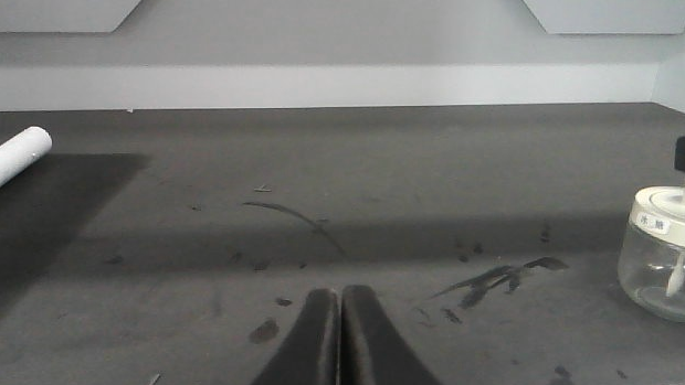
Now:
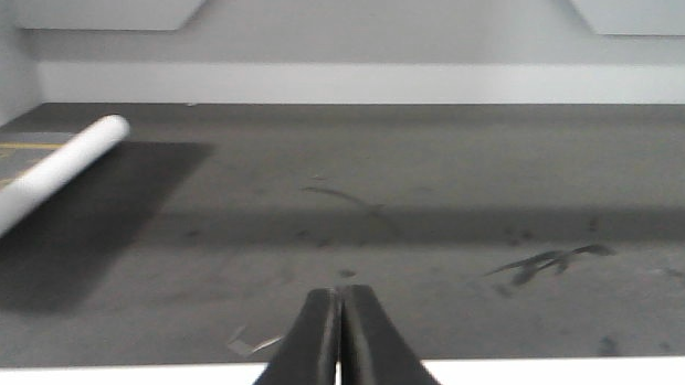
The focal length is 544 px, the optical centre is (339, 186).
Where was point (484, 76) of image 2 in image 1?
[437, 77]
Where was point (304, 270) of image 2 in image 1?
[235, 300]
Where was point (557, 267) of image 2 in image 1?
[508, 285]
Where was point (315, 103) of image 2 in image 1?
[263, 107]
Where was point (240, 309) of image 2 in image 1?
[158, 351]
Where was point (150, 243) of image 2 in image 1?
[63, 274]
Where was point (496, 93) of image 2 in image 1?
[449, 94]
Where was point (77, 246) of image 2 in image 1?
out of view
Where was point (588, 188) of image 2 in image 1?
[541, 194]
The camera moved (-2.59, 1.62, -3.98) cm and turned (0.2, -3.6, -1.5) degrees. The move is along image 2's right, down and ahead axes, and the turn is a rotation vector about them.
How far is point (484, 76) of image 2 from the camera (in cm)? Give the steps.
Same point in image 1: (437, 77)
Lens distortion: small
Corrected for the turn = (437, 77) rotated by (-0.2, 3.6, 1.5) degrees = (476, 81)
Shift in x = 476 - 484 = -8 px, too small to triangulate
Depth by eye ≈ 102.1 cm
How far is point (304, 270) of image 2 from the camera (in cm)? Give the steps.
Same point in image 1: (235, 300)
Lens distortion: small
Corrected for the turn = (235, 300) rotated by (-0.2, 3.6, 1.5) degrees = (267, 299)
Shift in x = 267 - 304 = -37 px
Pixels from centre = 267 - 339 = -72 px
Depth = (focal length × move right - pixels from centre × move ahead) / shift = (544 × (-2.59) - (-72) × (-3.98)) / (-37) = (-1408.96 - 286.56) / (-37) = -1695.52 / (-37) = 45.8 cm
